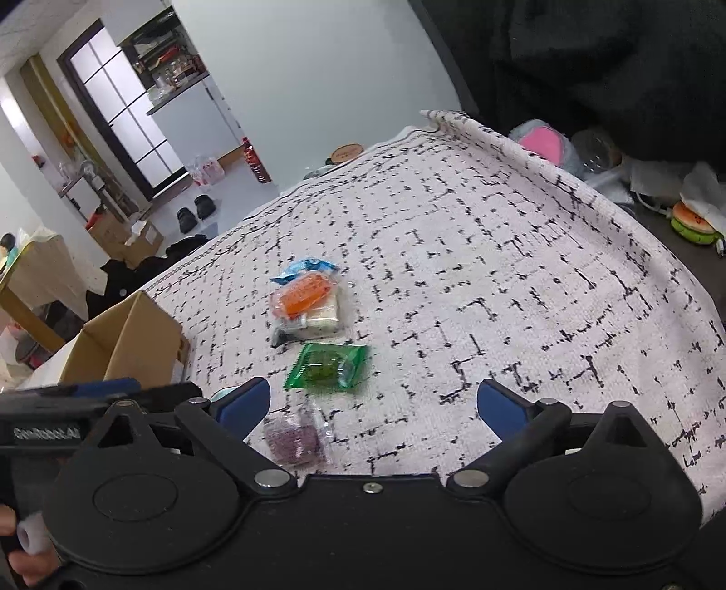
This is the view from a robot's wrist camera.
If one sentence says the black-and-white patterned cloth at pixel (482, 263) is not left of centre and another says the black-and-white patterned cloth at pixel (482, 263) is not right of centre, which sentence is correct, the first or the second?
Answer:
the first
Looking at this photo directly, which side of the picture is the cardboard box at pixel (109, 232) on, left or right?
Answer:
left
